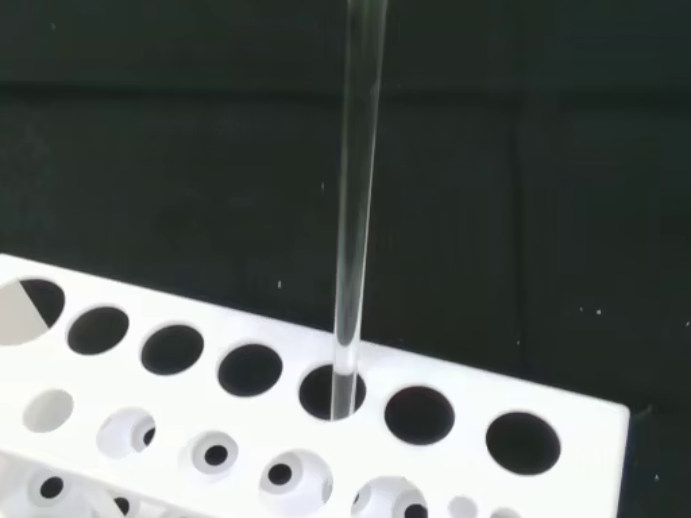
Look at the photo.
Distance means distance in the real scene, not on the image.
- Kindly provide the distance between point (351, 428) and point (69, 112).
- I get 12.7in.
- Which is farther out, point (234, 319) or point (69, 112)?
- Point (69, 112) is the more distant one.
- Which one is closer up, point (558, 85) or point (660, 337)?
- That would be point (660, 337).
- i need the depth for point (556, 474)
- 9.5in.
